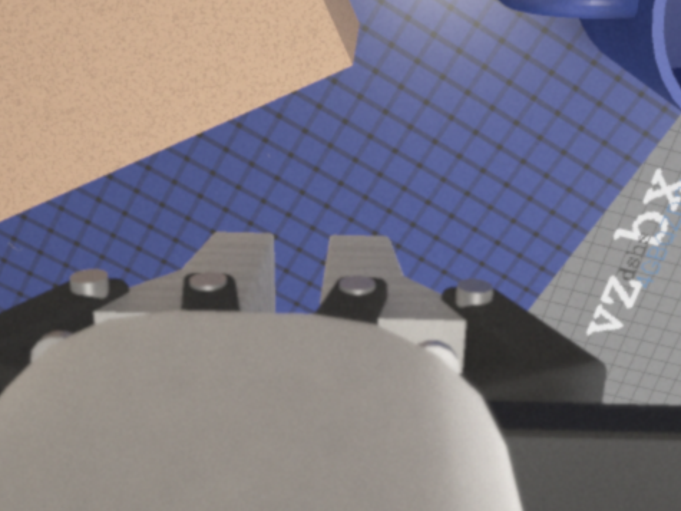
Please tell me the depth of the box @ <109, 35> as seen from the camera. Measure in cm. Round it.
23
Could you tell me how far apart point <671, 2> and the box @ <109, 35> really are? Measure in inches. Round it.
8
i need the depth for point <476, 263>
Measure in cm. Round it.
35
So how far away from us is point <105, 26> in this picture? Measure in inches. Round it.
9
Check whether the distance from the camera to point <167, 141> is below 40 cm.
Yes
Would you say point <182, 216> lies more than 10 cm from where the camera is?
Yes
